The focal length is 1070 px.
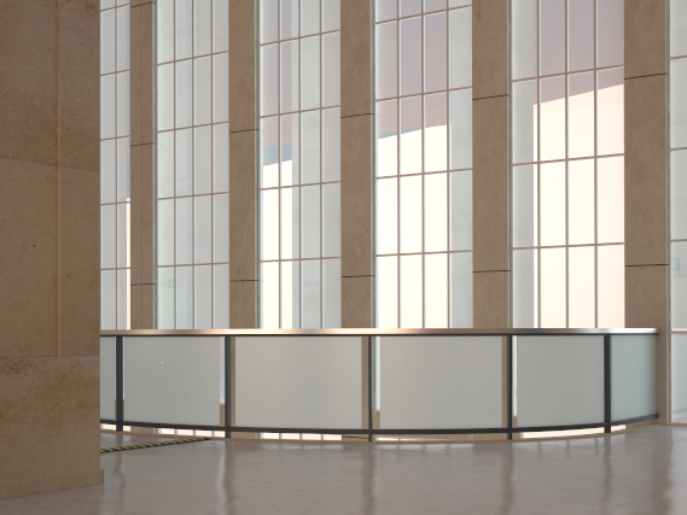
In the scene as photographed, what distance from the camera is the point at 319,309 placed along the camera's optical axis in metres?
24.0

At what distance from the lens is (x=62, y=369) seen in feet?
38.9

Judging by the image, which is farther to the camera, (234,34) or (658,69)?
(234,34)

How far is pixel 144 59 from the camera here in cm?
2753

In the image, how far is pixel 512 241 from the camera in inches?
835

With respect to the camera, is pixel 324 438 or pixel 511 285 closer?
pixel 511 285

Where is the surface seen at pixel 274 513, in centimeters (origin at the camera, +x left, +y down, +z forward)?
(65, 240, 998)

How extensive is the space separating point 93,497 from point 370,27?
14734 millimetres

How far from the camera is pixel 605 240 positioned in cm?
2005

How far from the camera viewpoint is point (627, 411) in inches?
703

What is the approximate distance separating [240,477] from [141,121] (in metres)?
16.5

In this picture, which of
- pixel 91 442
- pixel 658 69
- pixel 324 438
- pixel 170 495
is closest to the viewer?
pixel 170 495

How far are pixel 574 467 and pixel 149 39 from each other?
59.6 ft

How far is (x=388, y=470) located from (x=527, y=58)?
11.1 metres

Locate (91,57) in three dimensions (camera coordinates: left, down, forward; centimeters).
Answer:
(281, -223, 1244)

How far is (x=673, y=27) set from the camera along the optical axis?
1954cm

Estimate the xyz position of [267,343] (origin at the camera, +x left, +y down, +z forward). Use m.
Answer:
(1.19, 1.36, 16.97)

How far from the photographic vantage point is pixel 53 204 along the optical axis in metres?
11.9

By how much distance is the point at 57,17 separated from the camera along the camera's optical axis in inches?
477

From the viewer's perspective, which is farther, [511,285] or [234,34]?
[234,34]

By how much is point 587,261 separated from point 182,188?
10.9 metres

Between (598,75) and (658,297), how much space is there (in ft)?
14.6

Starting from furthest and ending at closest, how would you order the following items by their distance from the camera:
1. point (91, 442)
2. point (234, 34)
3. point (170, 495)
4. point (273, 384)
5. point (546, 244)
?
point (234, 34) > point (546, 244) > point (273, 384) > point (91, 442) > point (170, 495)
